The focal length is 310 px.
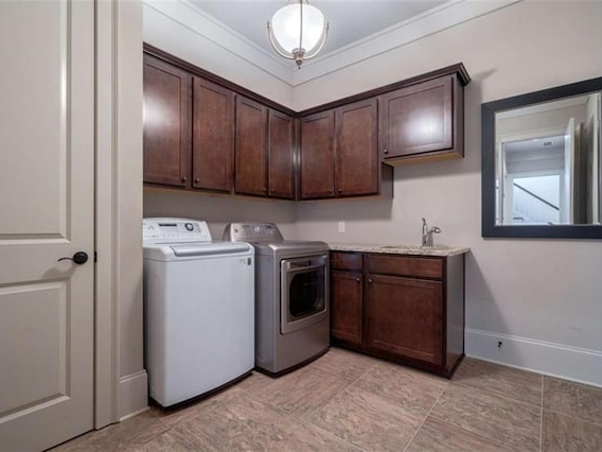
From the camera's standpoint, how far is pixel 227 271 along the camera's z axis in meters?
2.04

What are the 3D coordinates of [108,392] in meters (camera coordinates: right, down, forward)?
(-1.05, 0.91, 1.65)

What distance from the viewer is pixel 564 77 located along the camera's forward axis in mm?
2244

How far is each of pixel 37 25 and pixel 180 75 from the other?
893 millimetres

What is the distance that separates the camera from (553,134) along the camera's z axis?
2.28 meters

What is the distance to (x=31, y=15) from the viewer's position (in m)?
1.41

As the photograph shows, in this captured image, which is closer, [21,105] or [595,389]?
[21,105]

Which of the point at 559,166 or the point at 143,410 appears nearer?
the point at 143,410

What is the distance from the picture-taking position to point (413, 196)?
114 inches

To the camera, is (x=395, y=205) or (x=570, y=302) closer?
(x=570, y=302)

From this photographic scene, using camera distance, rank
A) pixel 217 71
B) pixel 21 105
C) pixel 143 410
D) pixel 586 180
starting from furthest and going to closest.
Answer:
1. pixel 217 71
2. pixel 586 180
3. pixel 143 410
4. pixel 21 105

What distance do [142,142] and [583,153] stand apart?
295 centimetres

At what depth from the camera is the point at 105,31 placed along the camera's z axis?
5.39ft

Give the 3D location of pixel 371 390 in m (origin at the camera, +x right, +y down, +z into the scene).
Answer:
(0.46, 1.09, 2.03)

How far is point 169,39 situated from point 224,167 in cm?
119

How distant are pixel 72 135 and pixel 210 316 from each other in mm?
1265

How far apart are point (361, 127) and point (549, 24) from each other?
1.49 meters

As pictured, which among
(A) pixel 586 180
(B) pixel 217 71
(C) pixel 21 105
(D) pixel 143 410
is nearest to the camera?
(C) pixel 21 105

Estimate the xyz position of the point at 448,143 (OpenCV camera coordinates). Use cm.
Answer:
(115, -64, 241)

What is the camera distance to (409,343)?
2322 millimetres

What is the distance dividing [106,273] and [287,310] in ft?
3.98

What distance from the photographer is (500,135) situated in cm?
246

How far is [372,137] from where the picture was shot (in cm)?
278
